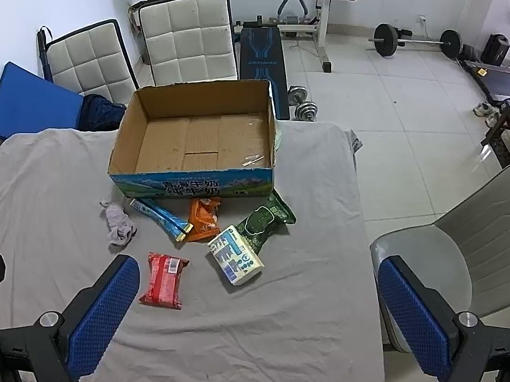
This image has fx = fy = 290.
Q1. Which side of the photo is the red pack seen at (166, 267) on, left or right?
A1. Left

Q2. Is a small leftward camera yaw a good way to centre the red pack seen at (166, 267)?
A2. Yes

